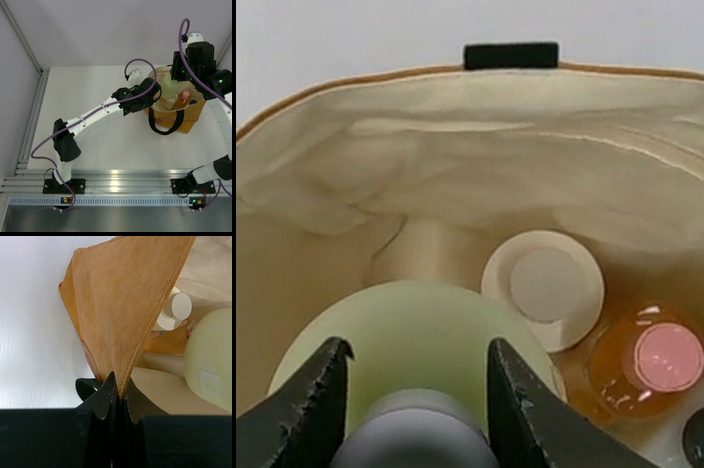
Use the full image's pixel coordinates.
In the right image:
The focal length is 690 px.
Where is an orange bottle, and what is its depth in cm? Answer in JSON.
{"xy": [645, 362], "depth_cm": 30.9}
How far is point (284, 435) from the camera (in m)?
0.091
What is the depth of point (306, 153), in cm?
27.7
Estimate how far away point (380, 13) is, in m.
0.568
